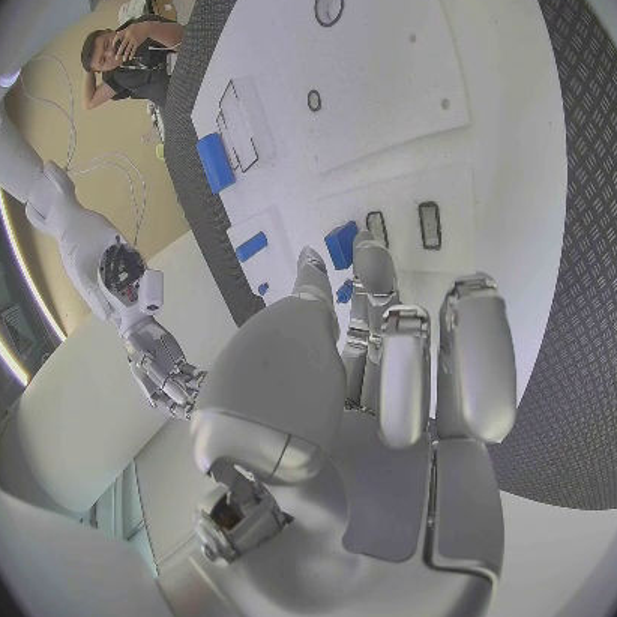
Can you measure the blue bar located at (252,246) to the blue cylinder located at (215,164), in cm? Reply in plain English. Estimated: 10.1cm.
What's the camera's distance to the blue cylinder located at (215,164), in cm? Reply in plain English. Close to 21.0cm.
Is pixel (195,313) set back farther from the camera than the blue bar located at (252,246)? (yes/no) yes
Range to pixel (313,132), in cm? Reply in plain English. Roughly 12.2cm.
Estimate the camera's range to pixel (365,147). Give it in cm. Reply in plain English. I'd estimate 10.2cm.
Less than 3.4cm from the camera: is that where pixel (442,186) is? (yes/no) no
